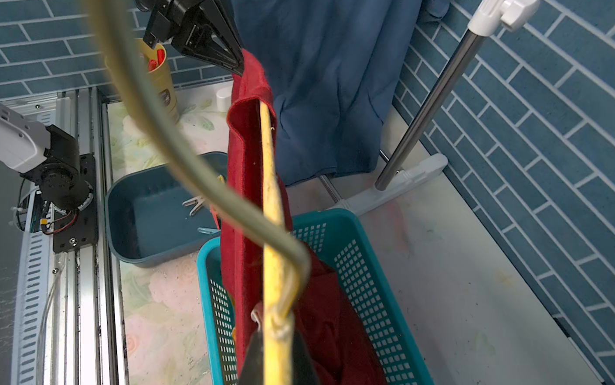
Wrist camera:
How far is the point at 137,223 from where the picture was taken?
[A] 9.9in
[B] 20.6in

[B]

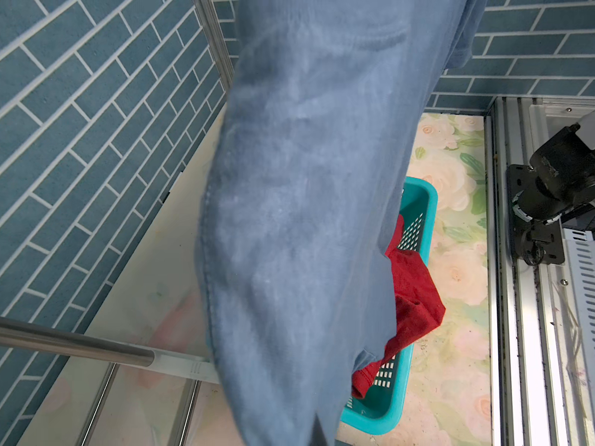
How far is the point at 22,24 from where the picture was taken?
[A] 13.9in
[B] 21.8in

[A]

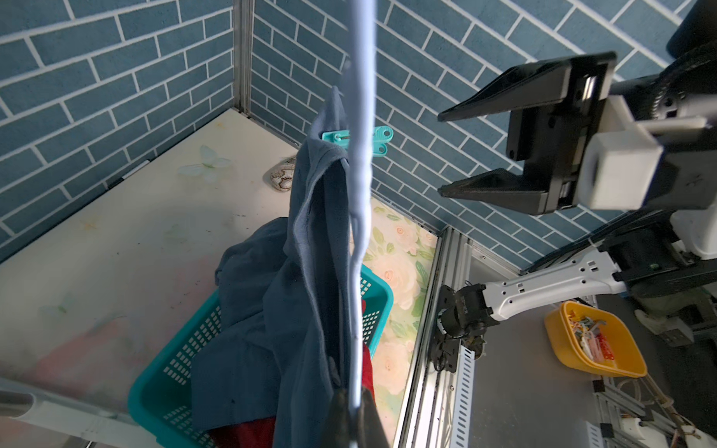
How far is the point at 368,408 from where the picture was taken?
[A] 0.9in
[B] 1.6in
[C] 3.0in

[C]

